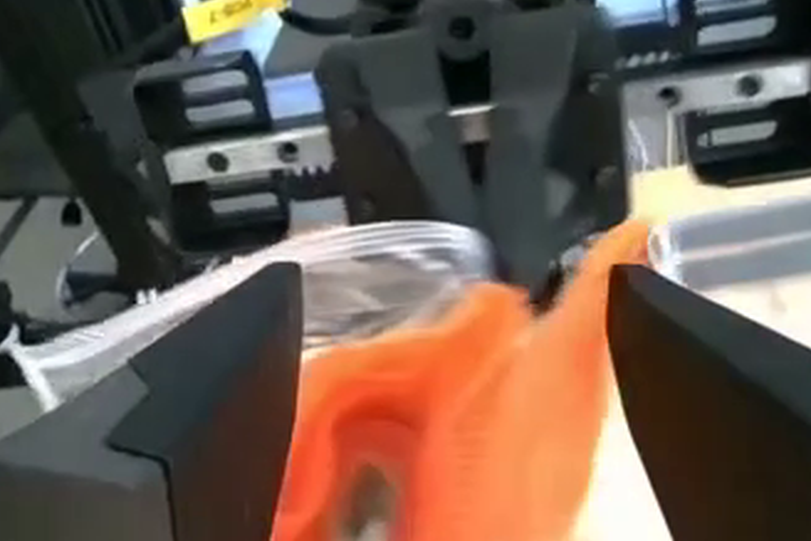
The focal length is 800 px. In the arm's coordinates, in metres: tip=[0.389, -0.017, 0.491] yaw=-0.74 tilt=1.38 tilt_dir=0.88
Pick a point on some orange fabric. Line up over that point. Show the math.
Orange fabric: at (456, 403)
Where the gripper would land: (474, 358)
Gap right in the image ≈ -0.004 m
Gap up in the image ≈ -0.005 m
Image right, in the arm's axes = (cos(yaw), sin(yaw)) = (cos(-0.74), sin(-0.74)) = (0.738, -0.674)
Image up, in the arm's axes = (-sin(yaw), cos(yaw)) = (0.674, 0.738)
Move = gap right · image right + gap up · image up = -0.004 · (0.738, -0.674) + (-0.005) · (0.674, 0.738) = (-0.006, -0.001) m
Target = tip + move = (0.389, -0.017) + (-0.006, -0.001) = (0.383, -0.018) m
Distance to move = √((-0.006)² + (-0.001)²) = 0.006 m
Lined up to begin with (within 0.02 m)? 0.006 < 0.02, so yes
